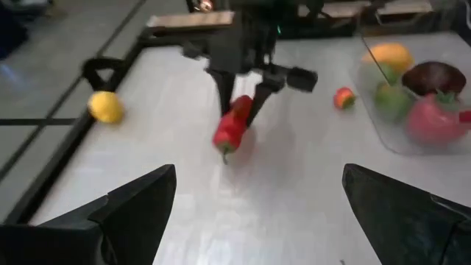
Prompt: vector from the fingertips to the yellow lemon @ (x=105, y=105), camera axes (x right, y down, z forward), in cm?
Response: (-24.2, -7.0, 30.5)

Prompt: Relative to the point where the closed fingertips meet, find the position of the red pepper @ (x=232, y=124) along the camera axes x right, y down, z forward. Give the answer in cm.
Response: (-1.7, -3.3, 22.3)

